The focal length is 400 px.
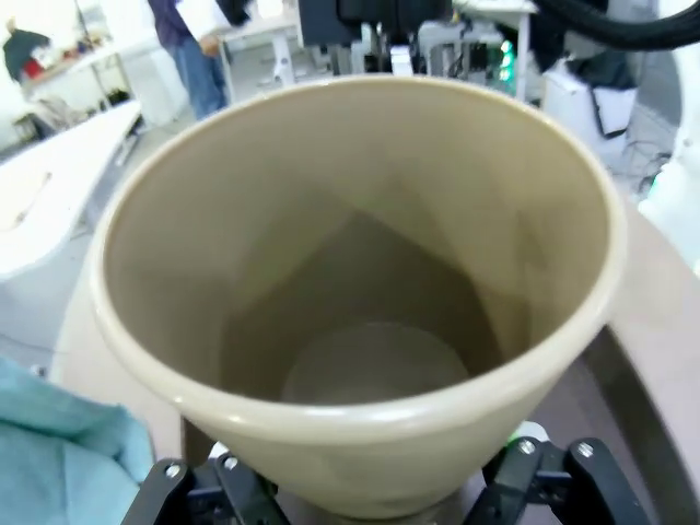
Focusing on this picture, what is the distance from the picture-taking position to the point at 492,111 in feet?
0.308

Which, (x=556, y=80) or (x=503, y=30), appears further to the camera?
(x=503, y=30)

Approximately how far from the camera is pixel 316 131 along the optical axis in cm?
11.5

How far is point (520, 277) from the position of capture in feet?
0.341

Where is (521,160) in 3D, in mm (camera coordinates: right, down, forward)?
(43, -27, 92)

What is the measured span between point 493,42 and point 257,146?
2.751 m

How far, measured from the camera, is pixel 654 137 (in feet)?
6.495

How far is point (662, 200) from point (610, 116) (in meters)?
1.573

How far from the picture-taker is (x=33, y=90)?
107.94 inches

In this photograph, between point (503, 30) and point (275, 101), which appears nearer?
point (275, 101)

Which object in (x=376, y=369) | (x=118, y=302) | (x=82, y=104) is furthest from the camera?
(x=82, y=104)

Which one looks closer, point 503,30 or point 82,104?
point 503,30

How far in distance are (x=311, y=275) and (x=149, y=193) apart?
0.067 meters

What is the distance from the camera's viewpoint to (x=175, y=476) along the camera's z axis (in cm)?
8.4

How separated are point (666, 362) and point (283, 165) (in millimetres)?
301

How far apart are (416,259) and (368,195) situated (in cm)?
2.8

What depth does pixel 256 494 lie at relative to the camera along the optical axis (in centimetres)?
8.2

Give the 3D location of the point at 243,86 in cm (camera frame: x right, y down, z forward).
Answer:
(-87.0, -149.9, 297.7)

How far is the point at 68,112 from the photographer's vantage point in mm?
2686

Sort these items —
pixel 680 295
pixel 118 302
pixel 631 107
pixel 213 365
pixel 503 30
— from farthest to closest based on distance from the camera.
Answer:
1. pixel 503 30
2. pixel 631 107
3. pixel 680 295
4. pixel 213 365
5. pixel 118 302

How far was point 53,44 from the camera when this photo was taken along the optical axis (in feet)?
10.111

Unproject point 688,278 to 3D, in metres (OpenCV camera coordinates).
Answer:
(0.314, 0.009, 0.272)

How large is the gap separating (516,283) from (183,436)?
213 mm
